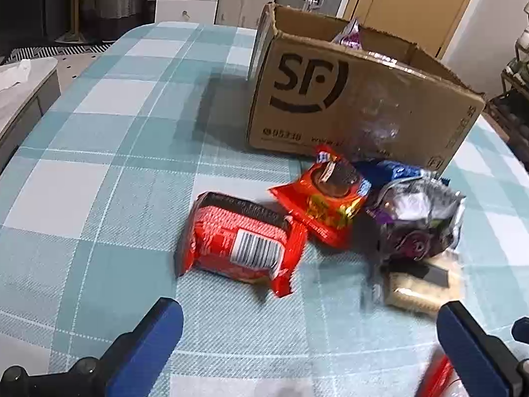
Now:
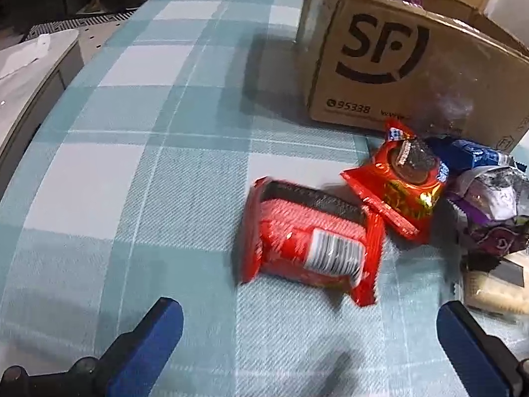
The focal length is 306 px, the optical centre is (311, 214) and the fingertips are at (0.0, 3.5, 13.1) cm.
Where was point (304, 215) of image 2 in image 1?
[231, 219]
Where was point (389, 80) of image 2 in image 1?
[316, 110]
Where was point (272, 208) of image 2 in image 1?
[206, 212]
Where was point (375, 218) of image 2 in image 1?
[299, 227]
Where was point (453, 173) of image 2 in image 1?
[375, 188]
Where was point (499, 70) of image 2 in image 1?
[420, 95]
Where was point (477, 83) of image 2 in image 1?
[399, 108]
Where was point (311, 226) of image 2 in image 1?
[236, 227]
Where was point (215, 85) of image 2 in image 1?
[173, 117]
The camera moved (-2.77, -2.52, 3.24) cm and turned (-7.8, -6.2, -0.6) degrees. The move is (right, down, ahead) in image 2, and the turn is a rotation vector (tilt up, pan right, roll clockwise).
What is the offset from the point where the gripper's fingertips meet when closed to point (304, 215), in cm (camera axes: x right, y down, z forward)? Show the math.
Same point in image 1: (231, 219)
Lens distortion: small
Without the rotation = (231, 219) rotated by (7.8, 6.2, 0.6) degrees = (265, 177)
Parallax in x = 265 - 304 = -39 px
Pixels from centre = 265 - 311 = -46 px
Depth = (focal length * move right - pixels from centre * move ahead) / parallax = (306 * (-2.77) - (-46) * 3.24) / (-39) = (-847.62 - (-149.04)) / (-39) = -698.58 / (-39) = 17.9 cm
Right of the camera = (x - centre x) * depth / focal length = (304 - 311) * 17.9 / 306 = -0.4 cm
Down from the camera = (y - centre y) * depth / focal length = (215 - 214) * 17.9 / 306 = 0.1 cm
Offset = (right, down, depth) - fingertips = (-0.4, 0.1, 17.9) - (0.0, 3.5, 13.1) = (-0.4, -3.4, 4.8) cm
Is that point where the fingertips would close? no
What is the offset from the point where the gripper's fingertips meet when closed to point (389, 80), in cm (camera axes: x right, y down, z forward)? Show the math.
Same point in image 1: (316, 110)
Lens distortion: too large to triangulate
Depth by eye: about 22.4 cm
Right of the camera: about 6.3 cm
Down from the camera: about -10.8 cm
Offset = (right, down, depth) - fingertips = (6.3, -10.8, 22.4) - (0.0, 3.5, 13.1) = (6.3, -14.3, 9.3) cm
Is that point where the fingertips would close? no
